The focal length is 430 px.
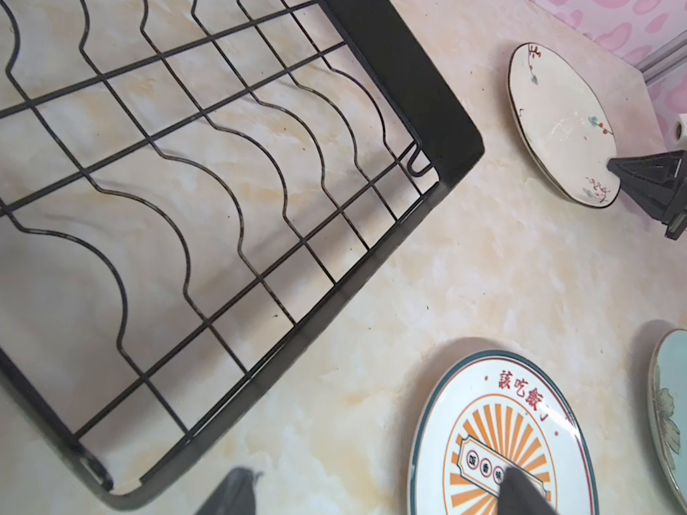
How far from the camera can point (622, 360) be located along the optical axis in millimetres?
419

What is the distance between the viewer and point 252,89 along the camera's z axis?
0.27 metres

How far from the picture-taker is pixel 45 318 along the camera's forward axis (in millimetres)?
202

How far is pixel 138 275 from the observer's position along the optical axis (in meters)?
0.22

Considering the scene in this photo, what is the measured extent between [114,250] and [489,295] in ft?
0.90

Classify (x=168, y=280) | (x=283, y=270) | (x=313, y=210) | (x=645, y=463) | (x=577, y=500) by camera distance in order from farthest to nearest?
(x=645, y=463) > (x=577, y=500) > (x=313, y=210) > (x=283, y=270) > (x=168, y=280)

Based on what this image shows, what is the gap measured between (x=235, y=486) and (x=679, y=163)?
1.854 feet

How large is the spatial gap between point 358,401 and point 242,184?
144 millimetres

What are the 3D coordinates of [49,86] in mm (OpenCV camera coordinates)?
(-144, -79, 220)

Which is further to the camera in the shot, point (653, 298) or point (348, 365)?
point (653, 298)

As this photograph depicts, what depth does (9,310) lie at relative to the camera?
0.649ft

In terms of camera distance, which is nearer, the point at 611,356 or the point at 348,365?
the point at 348,365

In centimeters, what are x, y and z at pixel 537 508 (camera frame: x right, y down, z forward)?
(3.6, 4.3, 7.6)

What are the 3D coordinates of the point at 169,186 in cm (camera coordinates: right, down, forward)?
(-9.2, -3.6, 23.5)

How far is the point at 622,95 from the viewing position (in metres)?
0.62

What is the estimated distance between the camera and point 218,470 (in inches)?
8.75

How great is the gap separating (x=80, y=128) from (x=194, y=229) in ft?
0.23

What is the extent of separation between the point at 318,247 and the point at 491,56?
0.34 metres

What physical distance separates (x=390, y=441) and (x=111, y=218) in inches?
7.87

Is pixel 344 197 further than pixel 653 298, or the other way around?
pixel 653 298

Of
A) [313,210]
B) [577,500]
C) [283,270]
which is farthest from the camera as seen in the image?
[577,500]

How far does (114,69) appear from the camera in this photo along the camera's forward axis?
9.27 inches

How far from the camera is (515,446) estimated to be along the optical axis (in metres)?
0.31
